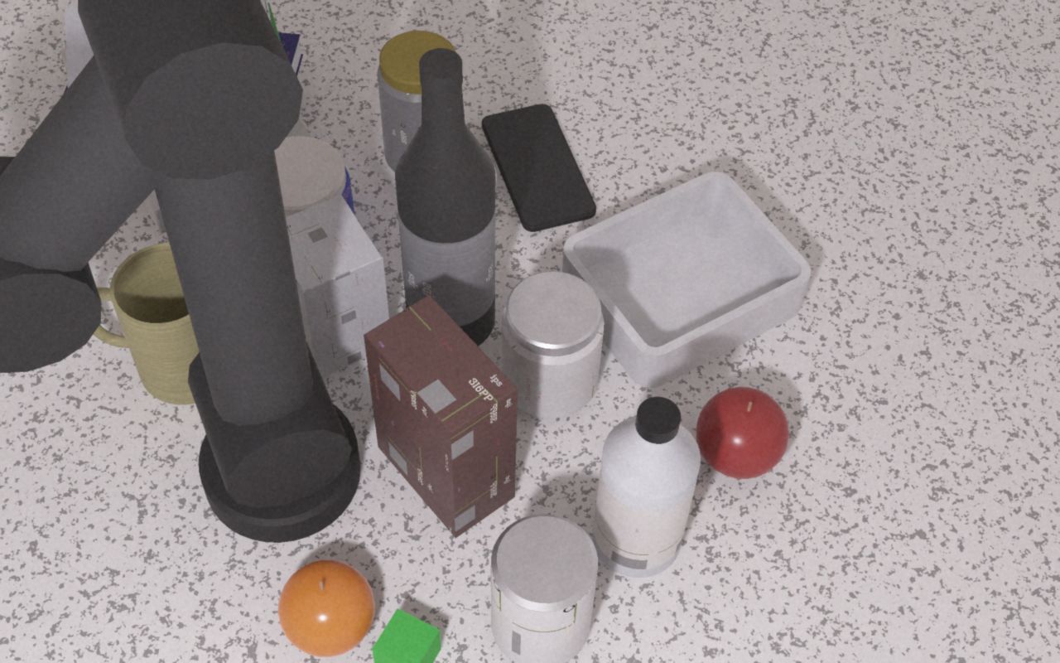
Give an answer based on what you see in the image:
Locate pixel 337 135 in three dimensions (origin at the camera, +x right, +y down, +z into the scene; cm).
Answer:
(-18.2, -18.6, 134.8)

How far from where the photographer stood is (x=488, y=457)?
1.044 metres

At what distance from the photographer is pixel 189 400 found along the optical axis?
1168mm

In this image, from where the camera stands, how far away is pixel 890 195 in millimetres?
1320

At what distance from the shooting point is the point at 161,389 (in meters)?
1.156

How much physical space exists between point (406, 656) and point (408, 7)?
28.13 inches

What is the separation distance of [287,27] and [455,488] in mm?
603

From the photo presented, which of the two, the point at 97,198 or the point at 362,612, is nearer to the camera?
the point at 97,198

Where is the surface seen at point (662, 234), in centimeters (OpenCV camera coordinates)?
(12.0, -8.8, 128.3)

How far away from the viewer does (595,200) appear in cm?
130.8

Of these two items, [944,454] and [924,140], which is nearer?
[944,454]

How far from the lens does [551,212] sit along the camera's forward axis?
1288 millimetres

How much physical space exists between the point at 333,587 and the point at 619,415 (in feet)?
0.958

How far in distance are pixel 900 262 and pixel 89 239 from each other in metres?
0.736

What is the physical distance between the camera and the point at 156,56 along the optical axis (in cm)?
70.1

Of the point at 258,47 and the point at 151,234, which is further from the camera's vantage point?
the point at 151,234

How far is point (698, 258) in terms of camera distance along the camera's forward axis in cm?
126.7
